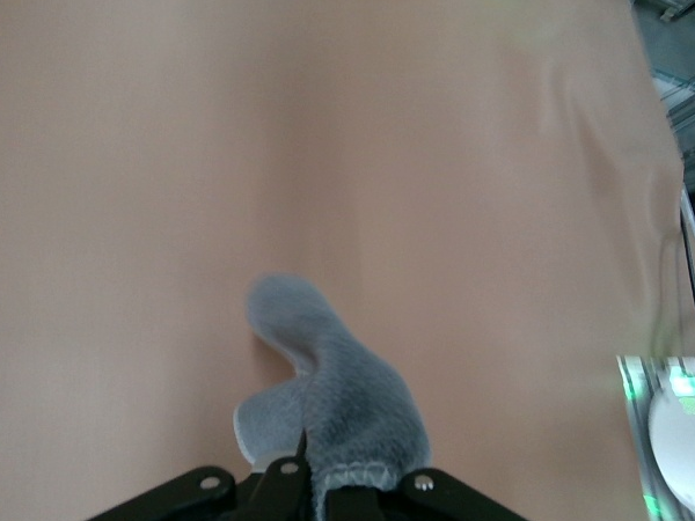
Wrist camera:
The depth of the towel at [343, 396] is 13.3 centimeters.
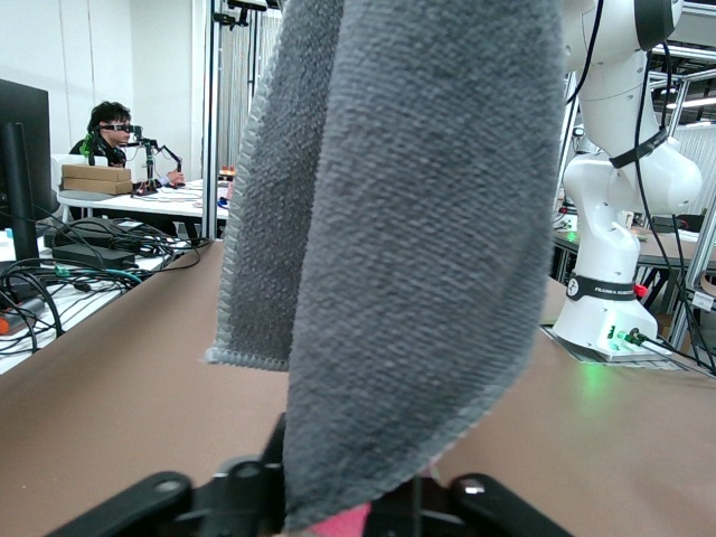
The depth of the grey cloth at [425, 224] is 10.3 centimeters.
